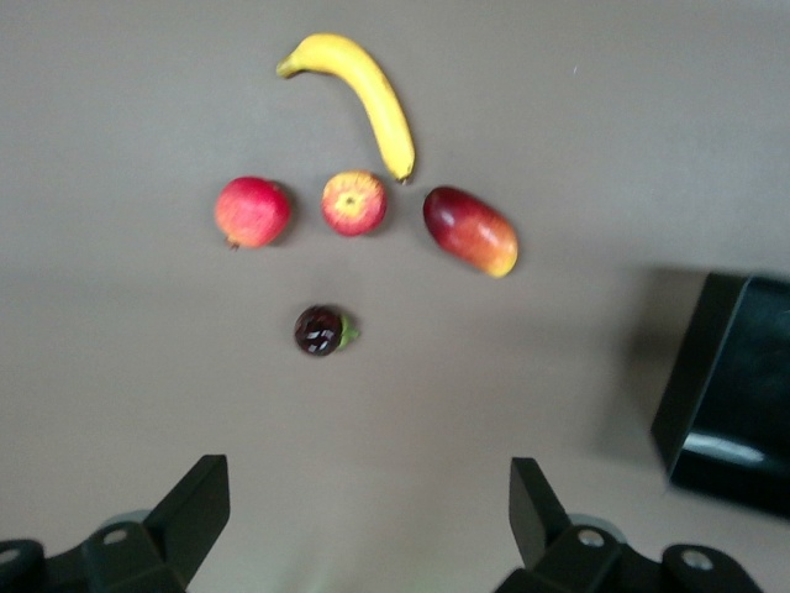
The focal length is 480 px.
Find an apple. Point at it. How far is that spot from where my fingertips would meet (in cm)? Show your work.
Where the fingertips would meet: at (368, 482), depth ~ 16.4 cm
Apple: at (354, 194), depth ~ 50.2 cm
Ahead = object depth - fingertip depth = 50.2 - 16.4 = 33.8 cm
Right of the fingertips ~ -3.6 cm
Down from the fingertips ~ -17.5 cm
Total distance = sqrt(ahead**2 + right**2 + down**2) = sqrt(33.8**2 + (-3.6)**2 + (-17.5)**2) = 38.2 cm
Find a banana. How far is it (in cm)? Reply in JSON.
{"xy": [333, 54], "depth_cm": 50.2}
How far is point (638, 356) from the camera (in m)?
0.578
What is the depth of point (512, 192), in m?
0.549
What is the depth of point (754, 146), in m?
0.515
